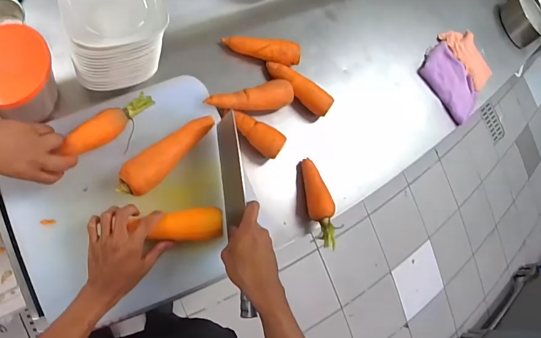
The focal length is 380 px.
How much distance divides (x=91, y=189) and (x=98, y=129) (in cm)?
9.9

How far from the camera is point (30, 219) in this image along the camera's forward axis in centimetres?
51.0

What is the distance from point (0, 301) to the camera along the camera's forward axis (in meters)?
0.61

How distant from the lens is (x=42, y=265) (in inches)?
19.92

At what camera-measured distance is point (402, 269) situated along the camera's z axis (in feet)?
5.60

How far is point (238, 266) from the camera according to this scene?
1.637 ft

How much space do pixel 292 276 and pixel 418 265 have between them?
68.9cm

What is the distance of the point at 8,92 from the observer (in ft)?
1.49

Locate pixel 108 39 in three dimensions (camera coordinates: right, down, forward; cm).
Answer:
(-21.6, -17.6, 45.6)

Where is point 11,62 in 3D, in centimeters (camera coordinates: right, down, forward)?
(-36.9, -15.1, 43.5)

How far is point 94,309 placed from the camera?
0.45 meters

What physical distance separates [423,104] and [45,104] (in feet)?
2.69

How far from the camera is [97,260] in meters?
0.49

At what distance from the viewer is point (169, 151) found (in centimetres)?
55.9

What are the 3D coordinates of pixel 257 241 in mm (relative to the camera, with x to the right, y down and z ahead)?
(-14, 99, 515)

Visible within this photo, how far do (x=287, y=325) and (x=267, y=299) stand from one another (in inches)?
1.77
